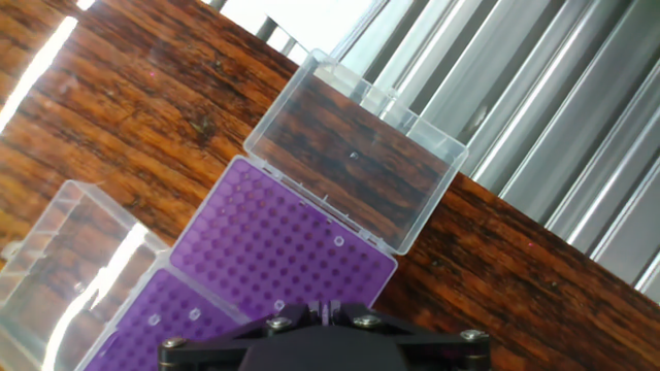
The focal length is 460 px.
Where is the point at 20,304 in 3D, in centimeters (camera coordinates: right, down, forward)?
(-22.4, 8.8, 33.3)

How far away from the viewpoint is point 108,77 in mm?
334

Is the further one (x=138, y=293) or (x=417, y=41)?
(x=417, y=41)

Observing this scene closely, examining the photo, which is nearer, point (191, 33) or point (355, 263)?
point (355, 263)

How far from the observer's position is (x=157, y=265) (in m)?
0.295

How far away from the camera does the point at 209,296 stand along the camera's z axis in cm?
28.9

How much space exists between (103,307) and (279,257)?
144mm

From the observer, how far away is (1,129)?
33.5cm

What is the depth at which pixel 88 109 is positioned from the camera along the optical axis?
1.098ft

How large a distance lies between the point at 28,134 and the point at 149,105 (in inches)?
3.51

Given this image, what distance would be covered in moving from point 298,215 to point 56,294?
0.626 feet

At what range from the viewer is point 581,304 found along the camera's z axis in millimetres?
329

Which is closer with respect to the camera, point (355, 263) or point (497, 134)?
point (355, 263)

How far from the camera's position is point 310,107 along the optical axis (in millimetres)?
331

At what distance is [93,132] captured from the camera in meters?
0.335

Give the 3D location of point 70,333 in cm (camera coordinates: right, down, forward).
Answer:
(-18.7, 10.8, 33.3)

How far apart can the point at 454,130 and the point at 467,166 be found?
0.027 metres

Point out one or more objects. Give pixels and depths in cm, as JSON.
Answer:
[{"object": "ribbed metal tabletop", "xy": [536, 113], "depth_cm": 33.2}]
